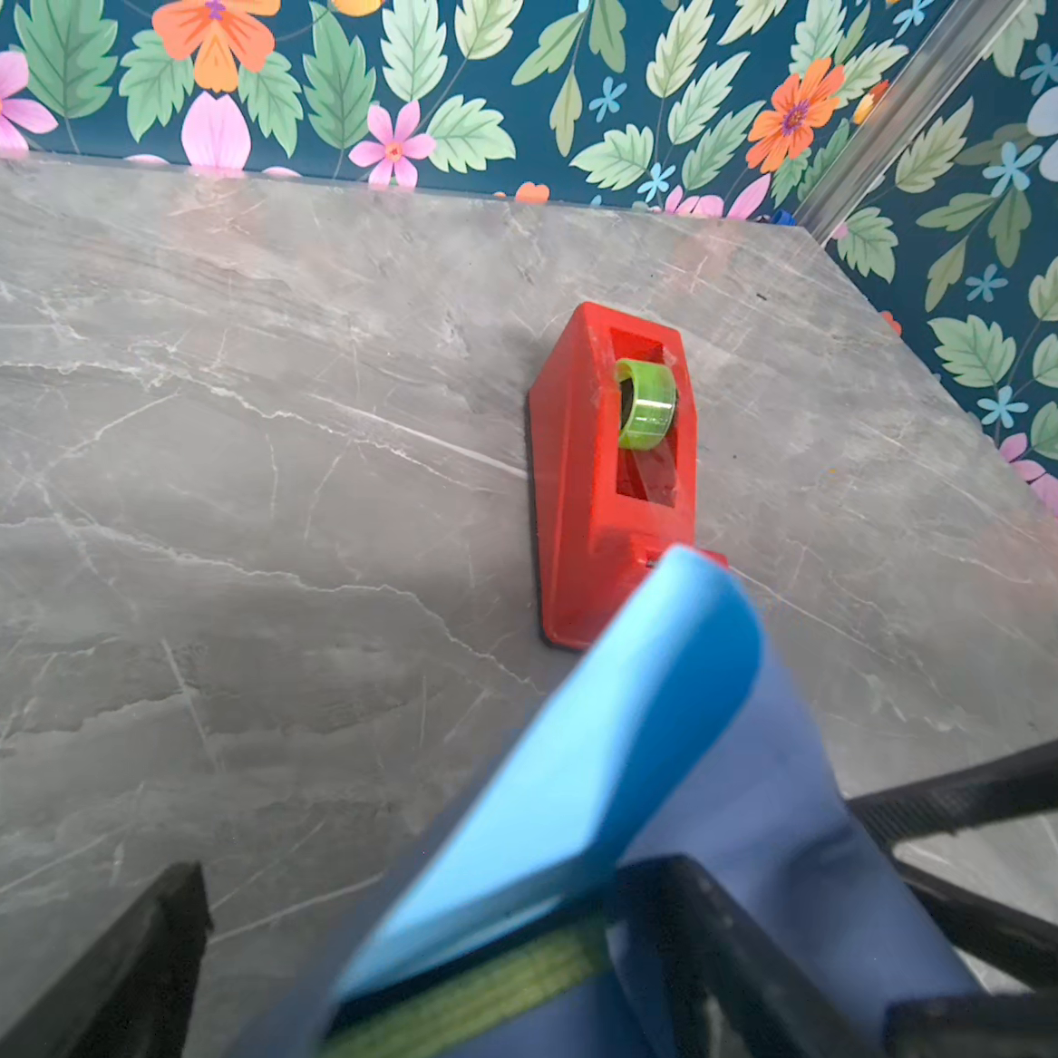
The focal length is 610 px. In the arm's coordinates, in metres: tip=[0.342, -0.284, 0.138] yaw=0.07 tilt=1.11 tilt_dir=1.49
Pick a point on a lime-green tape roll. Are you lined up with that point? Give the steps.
Lime-green tape roll: at (650, 402)
Going straight down, the gripper lands at: (318, 961)
Offset right in the image ≈ 0.115 m
Offset up in the image ≈ 0.190 m
Image right, in the arm's axes = (cos(yaw), sin(yaw)) = (cos(0.07), sin(0.07)) = (0.998, 0.070)
Image up, in the arm's axes = (-sin(yaw), cos(yaw)) = (-0.070, 0.998)
Move = offset right * image right + offset up * image up = 0.115 * (0.998, 0.070) + 0.190 * (-0.070, 0.998) = (0.101, 0.198) m
Goal = tip + move = (0.342, -0.284) + (0.101, 0.198) = (0.443, -0.086) m
Length of the move = sqrt(0.101^2 + 0.198^2) = 0.222 m
Lined up (within 0.02 m)? 0.222 >= 0.02, so no
